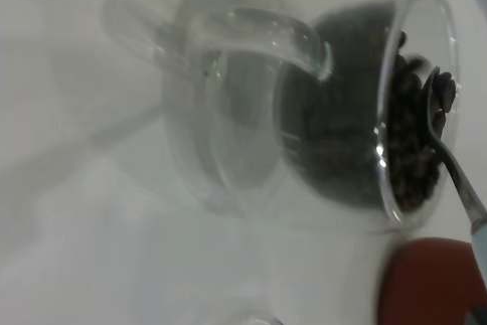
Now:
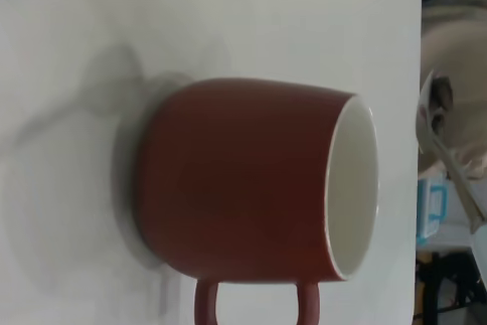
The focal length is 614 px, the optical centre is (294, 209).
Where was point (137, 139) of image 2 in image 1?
[386, 264]
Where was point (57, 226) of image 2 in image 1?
[350, 300]
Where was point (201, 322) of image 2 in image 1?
out of view
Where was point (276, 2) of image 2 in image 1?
[453, 203]
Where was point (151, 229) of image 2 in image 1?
[390, 318]
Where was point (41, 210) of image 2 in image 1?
[348, 288]
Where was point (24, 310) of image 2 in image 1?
out of view
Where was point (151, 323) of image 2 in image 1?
out of view
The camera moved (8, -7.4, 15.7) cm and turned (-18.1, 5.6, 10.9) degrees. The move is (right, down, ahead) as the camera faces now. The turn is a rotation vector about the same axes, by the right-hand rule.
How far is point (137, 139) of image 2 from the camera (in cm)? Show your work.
Same point in image 1: (386, 264)
Lens distortion: small
Without the rotation = (386, 264) rotated by (18.1, -5.6, -10.9) degrees = (317, 56)
Parallax in x = 317 - 137 = 180 px
Pixels from centre = 317 - 294 = 23 px
Depth = (focal length × move right - pixels from centre × move ahead) / parallax = (614 × 8 - 23 × 15.7) / 180 = (4912 - 361.1) / 180 = 4550.9 / 180 = 25.3 cm
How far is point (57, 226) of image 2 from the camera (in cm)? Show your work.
Same point in image 1: (350, 300)
Lens distortion: small
Without the rotation = (350, 300) rotated by (18.1, -5.6, -10.9) degrees = (287, 99)
Parallax in x = 287 - 57 = 230 px
Pixels from centre = 287 - 294 = -7 px
Depth = (focal length × move right - pixels from centre × move ahead) / parallax = (614 × 8 - (-7) × 15.7) / 230 = (4912 - (-109.9)) / 230 = 5021.9 / 230 = 21.8 cm
